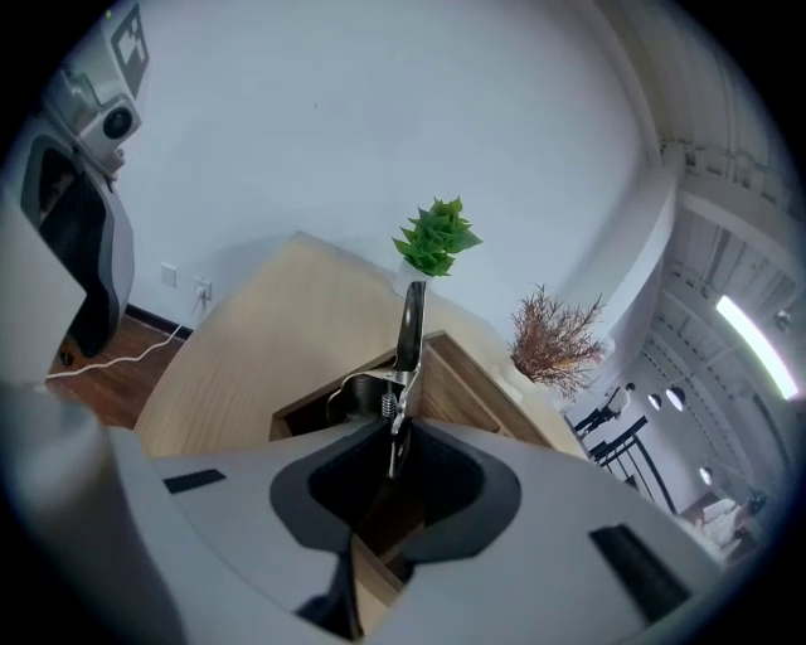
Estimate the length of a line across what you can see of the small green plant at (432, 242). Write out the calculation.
Actual size: about 17.1 cm
Opposite edges: (412, 264), (459, 215)
Size in pixels = sqrt((459 - 412)^2 + (264 - 215)^2) = 68 px
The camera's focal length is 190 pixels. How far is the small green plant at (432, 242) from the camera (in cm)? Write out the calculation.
Depth = focal length * actual size / size in pixels = 190 * 17.1 / 68 = 47.8 cm
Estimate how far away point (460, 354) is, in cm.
18.3
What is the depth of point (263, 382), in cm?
16.4
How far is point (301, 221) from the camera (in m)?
0.563
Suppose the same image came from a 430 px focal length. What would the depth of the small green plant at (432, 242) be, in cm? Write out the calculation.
Depth = focal length * actual size / size in pixels = 430 * 17.1 / 68 = 108.1 cm
